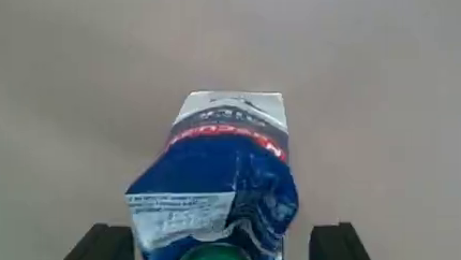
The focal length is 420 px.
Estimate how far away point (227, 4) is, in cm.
32.4
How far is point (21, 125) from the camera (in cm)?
33.9
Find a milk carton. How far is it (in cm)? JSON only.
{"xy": [222, 182], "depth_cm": 14.6}
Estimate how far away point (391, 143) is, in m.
0.344
